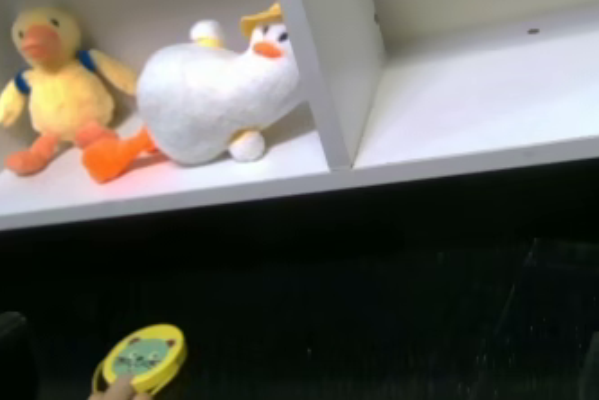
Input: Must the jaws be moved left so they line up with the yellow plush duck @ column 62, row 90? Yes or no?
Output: Yes.
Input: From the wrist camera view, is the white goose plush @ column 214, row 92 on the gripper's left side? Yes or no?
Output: Yes.
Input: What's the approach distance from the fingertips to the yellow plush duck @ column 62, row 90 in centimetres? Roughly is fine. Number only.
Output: 35
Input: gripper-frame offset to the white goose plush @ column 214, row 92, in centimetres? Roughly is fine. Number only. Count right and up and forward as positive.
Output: (-7, -6, 25)
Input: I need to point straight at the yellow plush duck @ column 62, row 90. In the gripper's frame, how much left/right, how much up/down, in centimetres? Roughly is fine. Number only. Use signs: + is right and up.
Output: (-21, -10)
